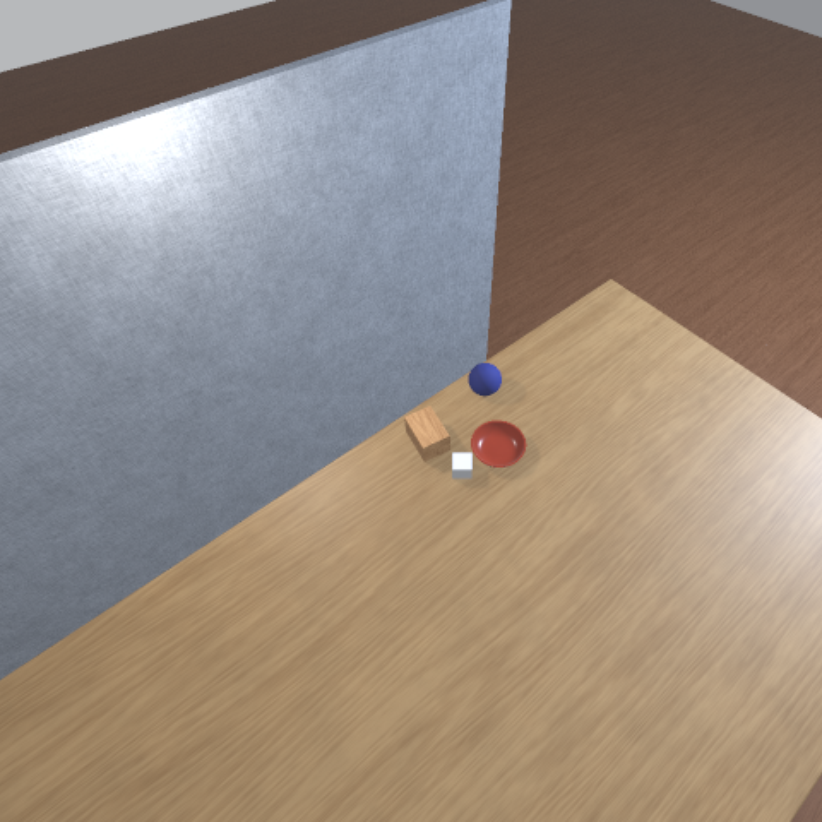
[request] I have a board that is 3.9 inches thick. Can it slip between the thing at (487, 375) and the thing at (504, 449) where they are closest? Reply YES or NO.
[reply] NO.
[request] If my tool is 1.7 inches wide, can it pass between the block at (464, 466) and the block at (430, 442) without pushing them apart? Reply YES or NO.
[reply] NO.
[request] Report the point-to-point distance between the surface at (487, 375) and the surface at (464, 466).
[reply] 6.4 inches.
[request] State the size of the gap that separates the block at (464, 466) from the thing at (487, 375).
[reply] 4.7 inches.
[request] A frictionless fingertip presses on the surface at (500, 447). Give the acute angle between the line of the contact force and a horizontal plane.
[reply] 89 degrees.
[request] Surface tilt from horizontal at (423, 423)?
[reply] 0 degrees.
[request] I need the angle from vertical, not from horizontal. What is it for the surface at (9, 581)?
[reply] 0 degrees.
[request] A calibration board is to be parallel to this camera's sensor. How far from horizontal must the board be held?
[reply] 36 degrees.
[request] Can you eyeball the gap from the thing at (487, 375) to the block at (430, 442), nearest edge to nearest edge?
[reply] 3.3 inches.
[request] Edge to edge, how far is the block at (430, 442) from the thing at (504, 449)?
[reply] 1.3 inches.
